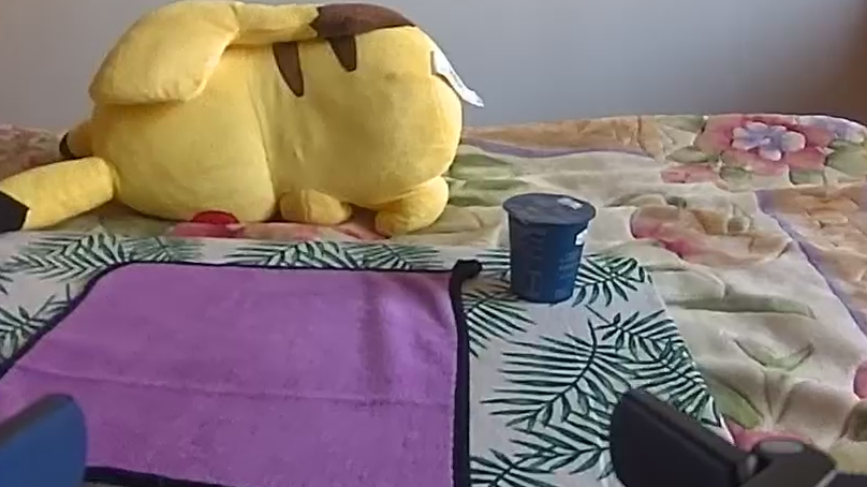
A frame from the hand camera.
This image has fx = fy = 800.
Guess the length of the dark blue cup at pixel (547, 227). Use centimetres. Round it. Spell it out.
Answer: Eight centimetres.
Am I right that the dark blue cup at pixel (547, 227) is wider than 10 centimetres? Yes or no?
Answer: No.
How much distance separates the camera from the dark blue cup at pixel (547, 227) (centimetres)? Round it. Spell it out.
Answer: Fifty-two centimetres.
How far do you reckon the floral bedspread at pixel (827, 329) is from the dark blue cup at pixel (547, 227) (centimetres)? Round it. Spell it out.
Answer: Twenty-four centimetres.
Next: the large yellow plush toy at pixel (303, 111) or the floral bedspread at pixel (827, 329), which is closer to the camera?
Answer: The floral bedspread.
